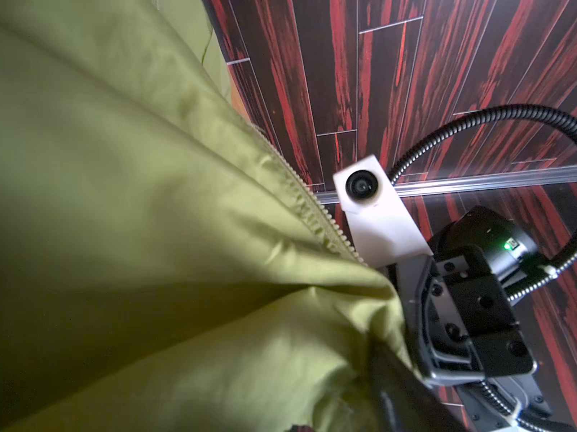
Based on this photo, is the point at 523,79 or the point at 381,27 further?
the point at 523,79

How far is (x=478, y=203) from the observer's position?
2.652ft

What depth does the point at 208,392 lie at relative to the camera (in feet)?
0.22

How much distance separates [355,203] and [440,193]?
0.83 metres

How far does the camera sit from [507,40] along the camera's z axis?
1.563 feet

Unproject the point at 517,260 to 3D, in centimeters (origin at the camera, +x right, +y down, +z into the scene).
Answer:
(18.1, 3.3, 19.9)

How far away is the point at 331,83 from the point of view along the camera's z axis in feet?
1.84

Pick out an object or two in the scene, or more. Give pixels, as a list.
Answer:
- jacket (110, 224)

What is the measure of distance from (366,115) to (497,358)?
59.1 centimetres

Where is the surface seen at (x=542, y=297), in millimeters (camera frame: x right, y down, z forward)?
(654, 197, 647)

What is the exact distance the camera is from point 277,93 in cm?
59.0

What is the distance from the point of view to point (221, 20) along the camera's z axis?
0.47 metres

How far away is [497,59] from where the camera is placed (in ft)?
1.66

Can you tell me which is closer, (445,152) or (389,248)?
(389,248)

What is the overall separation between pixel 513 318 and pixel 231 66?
60.0 centimetres

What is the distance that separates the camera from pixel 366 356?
0.09 meters

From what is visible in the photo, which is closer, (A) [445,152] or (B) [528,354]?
(B) [528,354]
